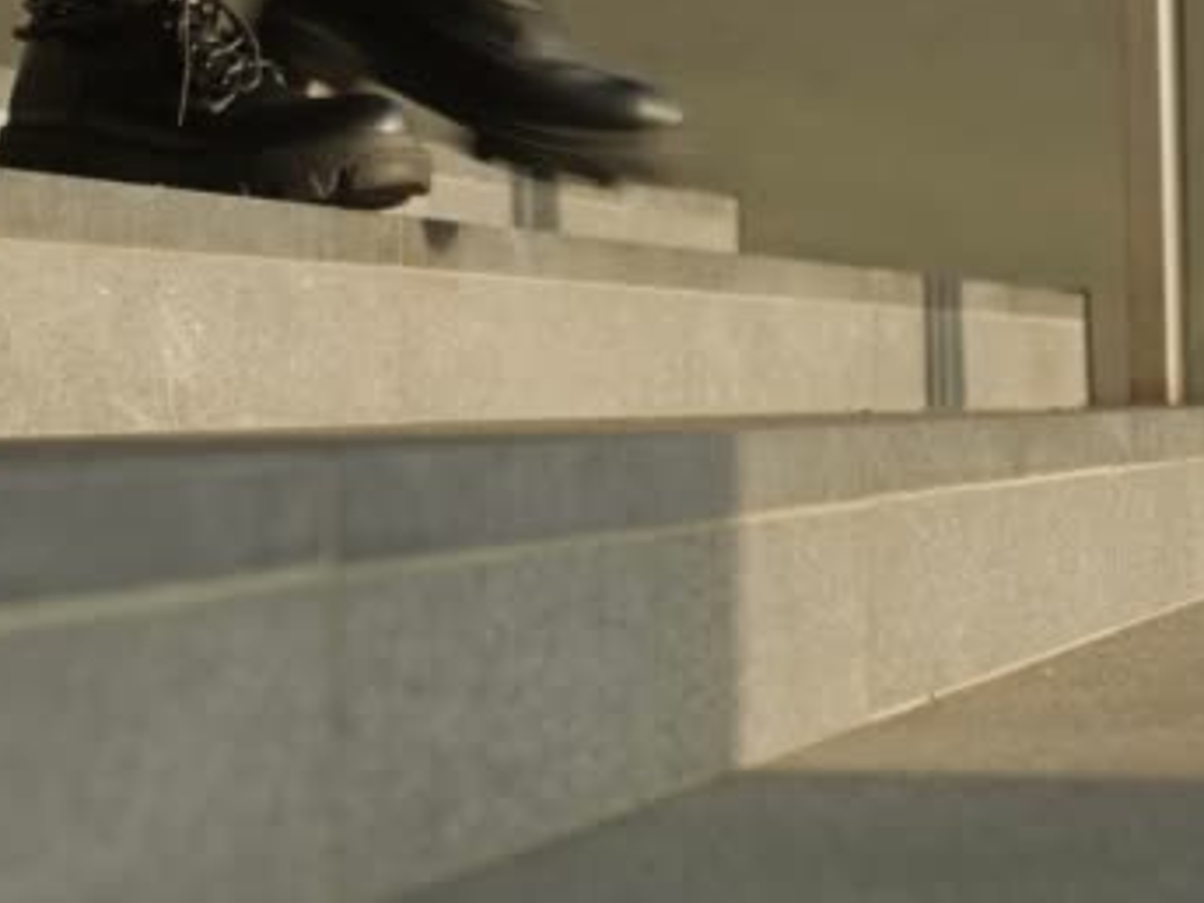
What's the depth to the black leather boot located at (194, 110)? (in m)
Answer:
I'd say 3.13 m.
